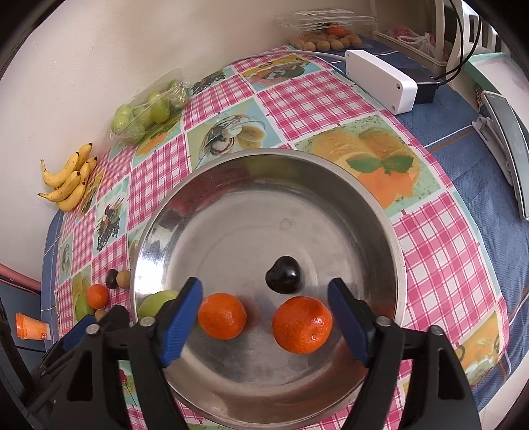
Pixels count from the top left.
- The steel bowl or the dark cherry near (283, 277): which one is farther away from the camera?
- the steel bowl
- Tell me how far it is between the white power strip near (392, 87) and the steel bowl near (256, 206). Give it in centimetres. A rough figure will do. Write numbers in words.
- twenty-one centimetres
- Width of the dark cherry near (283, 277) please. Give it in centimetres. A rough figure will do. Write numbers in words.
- three centimetres
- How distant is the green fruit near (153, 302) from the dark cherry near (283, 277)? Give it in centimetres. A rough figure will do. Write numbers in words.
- twelve centimetres
